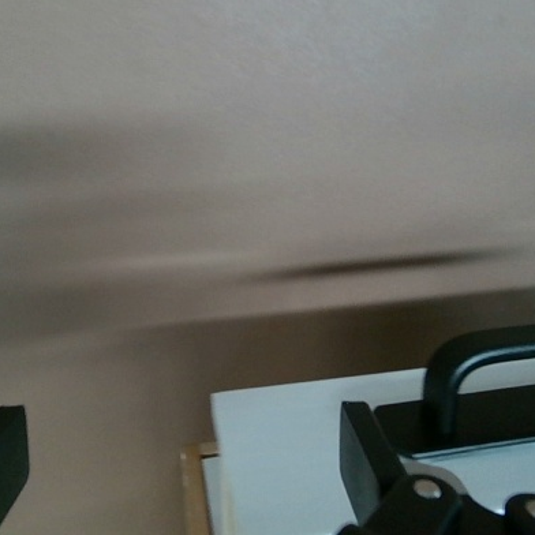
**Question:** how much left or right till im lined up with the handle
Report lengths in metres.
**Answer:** right by 0.104 m

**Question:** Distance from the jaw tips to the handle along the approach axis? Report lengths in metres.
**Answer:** 0.034 m

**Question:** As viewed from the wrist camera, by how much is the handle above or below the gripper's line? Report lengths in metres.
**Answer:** up by 0.008 m

